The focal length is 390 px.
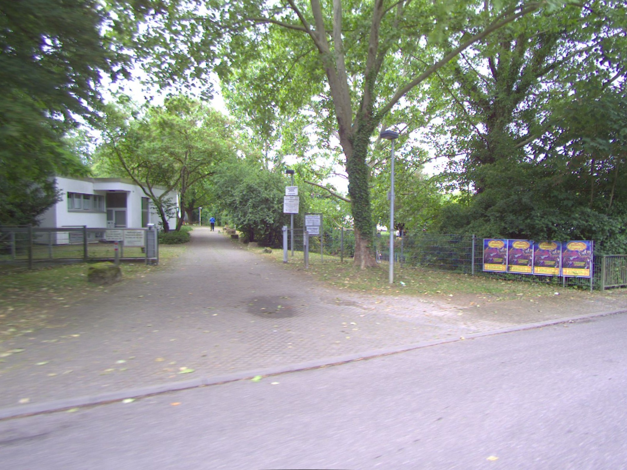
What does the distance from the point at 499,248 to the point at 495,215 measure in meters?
1.33

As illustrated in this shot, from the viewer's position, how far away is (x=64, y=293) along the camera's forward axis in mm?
8106

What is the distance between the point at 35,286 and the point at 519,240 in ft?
42.8

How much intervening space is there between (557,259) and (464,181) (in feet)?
30.6

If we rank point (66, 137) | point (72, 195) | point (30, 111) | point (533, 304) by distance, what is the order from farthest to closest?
point (66, 137) → point (72, 195) → point (533, 304) → point (30, 111)

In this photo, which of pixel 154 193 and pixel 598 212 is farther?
pixel 154 193

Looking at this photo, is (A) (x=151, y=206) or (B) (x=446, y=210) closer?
(B) (x=446, y=210)

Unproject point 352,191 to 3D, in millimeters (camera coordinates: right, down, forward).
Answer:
(1221, -1334, 12325)

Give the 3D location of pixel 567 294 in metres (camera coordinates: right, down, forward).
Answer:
(6.45, 1.46, 9.88)

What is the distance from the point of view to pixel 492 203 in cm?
1306

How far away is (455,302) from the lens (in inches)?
331

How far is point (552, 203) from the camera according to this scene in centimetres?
1394

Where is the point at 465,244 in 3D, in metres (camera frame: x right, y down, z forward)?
(5.17, 0.30, 13.23)

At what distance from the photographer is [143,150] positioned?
25817 mm

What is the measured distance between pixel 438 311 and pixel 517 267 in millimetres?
5917

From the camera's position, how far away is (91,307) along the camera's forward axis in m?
7.10

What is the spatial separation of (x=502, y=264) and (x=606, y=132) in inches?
174

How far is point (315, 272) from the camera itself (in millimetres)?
12069

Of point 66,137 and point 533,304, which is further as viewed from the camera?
point 66,137

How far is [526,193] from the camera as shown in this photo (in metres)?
12.4

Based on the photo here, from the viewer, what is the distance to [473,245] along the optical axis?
1305cm

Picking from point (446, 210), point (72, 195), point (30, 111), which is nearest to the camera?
point (30, 111)

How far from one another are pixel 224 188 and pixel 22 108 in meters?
20.7
